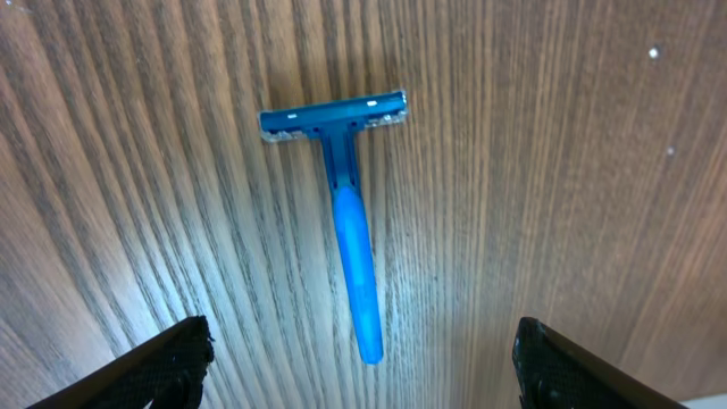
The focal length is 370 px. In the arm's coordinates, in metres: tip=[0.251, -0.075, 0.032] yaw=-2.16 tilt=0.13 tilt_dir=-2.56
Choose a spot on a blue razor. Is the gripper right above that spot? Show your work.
Blue razor: at (329, 123)
Going straight down, the gripper lands at: (350, 264)
Gap right in the image ≈ -0.005 m
Gap up in the image ≈ 0.046 m
Image right, in the arm's axes = (cos(yaw), sin(yaw)) = (cos(-2.16), sin(-2.16)) = (-0.556, -0.831)
Image up, in the arm's axes = (-sin(yaw), cos(yaw)) = (0.831, -0.556)
Move = gap right × image right + gap up × image up = -0.005 × (-0.556, -0.831) + 0.046 × (0.831, -0.556) = (0.041, -0.021) m
Target = tip + move = (0.251, -0.075) + (0.041, -0.021) = (0.292, -0.096) m
Length of the move = √(0.041² + (-0.021)²) = 0.046 m
Lined up (within 0.02 m)? 0.046 ≥ 0.02, so no
